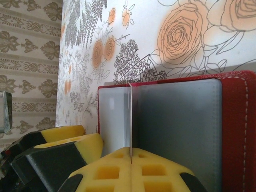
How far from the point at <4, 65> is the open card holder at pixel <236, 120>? 25.0 inches.
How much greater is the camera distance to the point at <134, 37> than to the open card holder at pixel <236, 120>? 3.3 inches.
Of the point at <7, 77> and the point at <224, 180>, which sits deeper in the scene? The point at <7, 77>.
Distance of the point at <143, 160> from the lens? 2.9 inches.
